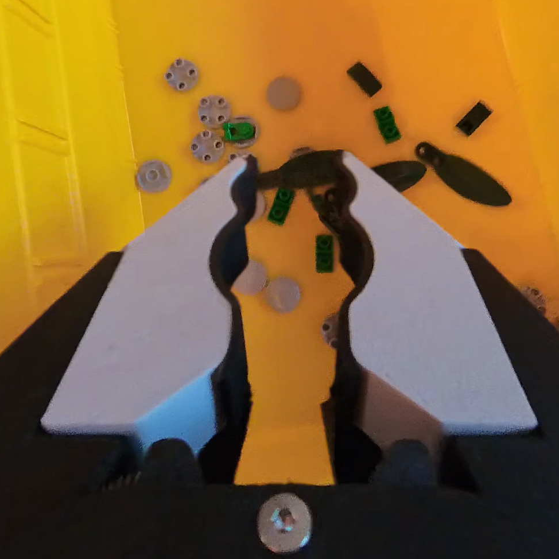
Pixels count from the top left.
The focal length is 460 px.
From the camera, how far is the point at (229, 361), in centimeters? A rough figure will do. about 8 cm
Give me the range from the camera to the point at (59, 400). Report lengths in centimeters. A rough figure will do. about 7 cm
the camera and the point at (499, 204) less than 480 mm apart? yes
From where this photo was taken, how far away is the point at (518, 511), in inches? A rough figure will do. about 2 in
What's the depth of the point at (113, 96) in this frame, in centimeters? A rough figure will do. about 20 cm
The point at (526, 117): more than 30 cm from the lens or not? no
